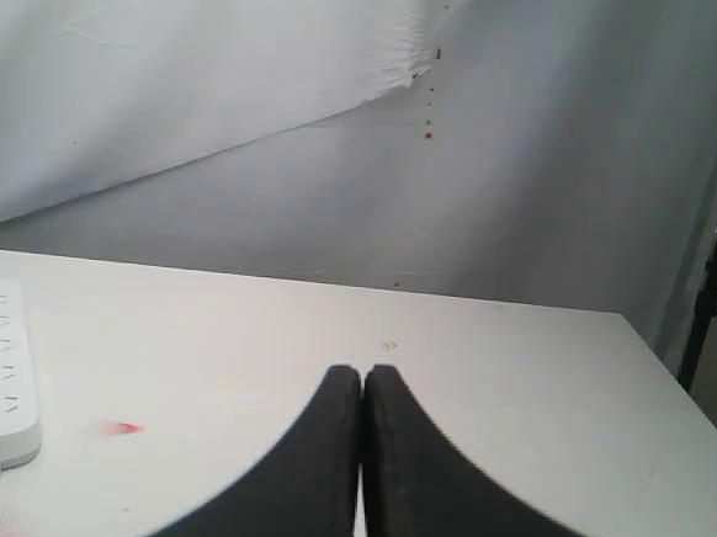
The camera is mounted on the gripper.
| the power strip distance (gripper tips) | 36.6 cm |
